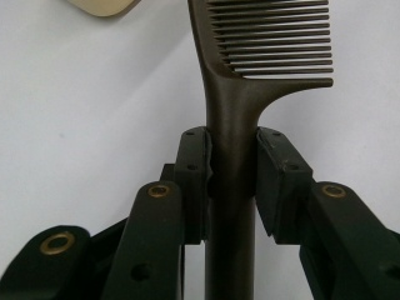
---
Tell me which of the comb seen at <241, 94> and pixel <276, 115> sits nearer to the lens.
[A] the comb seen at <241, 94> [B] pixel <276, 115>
A

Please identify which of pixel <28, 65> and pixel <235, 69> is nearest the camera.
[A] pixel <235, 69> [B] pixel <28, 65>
A

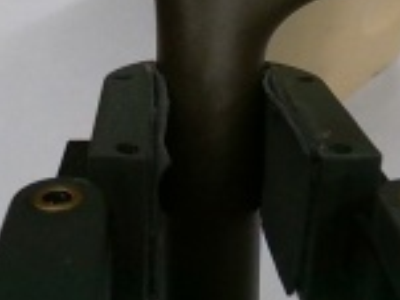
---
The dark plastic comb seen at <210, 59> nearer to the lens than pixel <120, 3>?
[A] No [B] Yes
B

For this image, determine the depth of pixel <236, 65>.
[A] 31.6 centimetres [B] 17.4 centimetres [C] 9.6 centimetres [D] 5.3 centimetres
C

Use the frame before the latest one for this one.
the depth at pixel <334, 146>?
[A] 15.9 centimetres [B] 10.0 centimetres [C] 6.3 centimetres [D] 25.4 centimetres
A

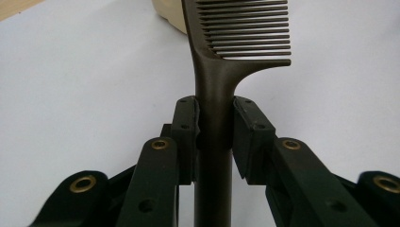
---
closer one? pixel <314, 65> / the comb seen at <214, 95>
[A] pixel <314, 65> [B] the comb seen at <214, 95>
B

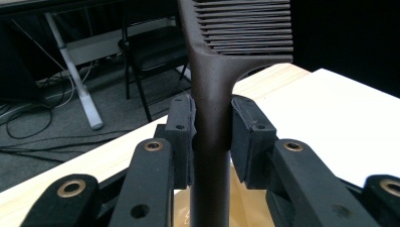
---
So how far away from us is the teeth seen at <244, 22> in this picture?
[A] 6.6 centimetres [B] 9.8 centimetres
B

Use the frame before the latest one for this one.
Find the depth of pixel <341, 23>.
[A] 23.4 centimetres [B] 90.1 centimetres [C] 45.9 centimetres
A

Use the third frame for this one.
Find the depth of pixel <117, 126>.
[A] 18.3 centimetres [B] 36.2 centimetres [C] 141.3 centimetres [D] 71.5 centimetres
A

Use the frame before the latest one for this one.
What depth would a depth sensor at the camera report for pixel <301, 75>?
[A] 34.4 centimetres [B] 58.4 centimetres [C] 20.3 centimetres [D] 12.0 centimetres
C

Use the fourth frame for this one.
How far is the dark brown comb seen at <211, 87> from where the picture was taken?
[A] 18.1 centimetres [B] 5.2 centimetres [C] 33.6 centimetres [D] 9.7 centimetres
D

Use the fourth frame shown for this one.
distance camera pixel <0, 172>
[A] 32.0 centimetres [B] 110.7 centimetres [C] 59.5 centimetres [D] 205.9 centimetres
B

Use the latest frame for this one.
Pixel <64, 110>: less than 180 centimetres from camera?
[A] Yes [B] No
A

